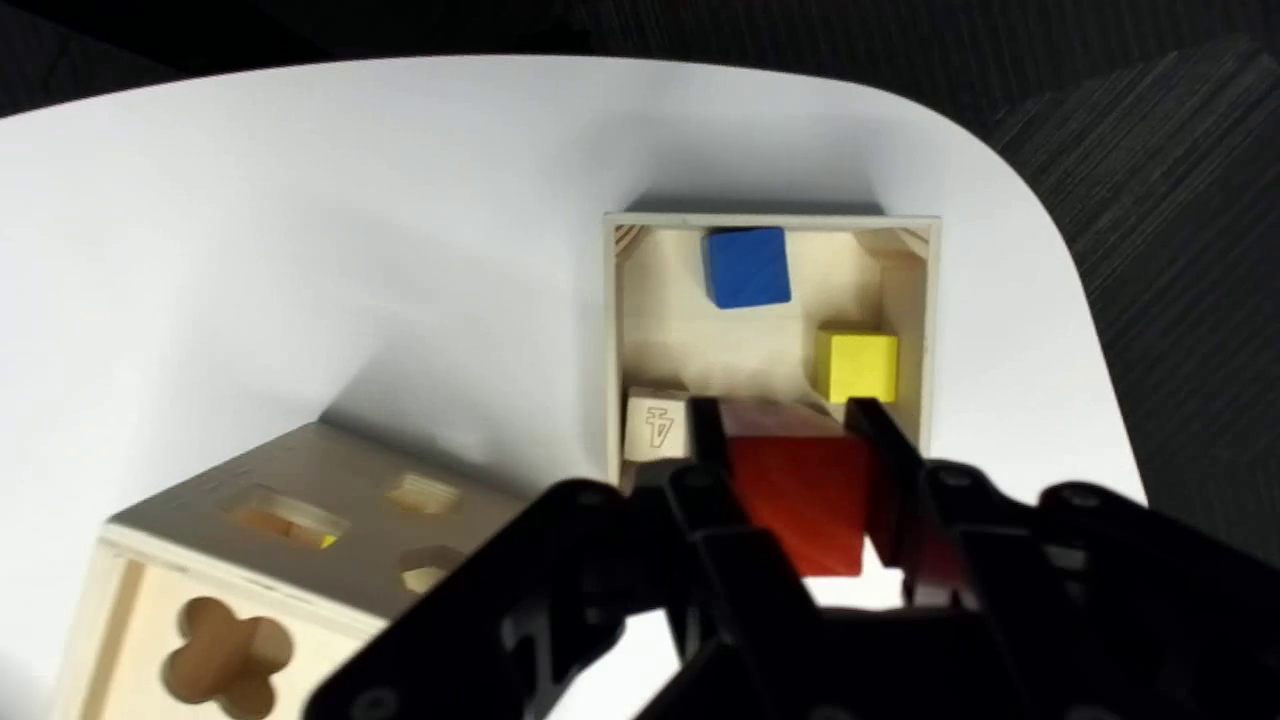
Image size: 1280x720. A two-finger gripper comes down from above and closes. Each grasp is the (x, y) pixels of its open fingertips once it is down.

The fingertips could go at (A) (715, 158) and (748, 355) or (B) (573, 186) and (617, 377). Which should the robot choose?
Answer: A

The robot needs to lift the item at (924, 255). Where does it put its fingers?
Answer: [[781, 316], [790, 203]]

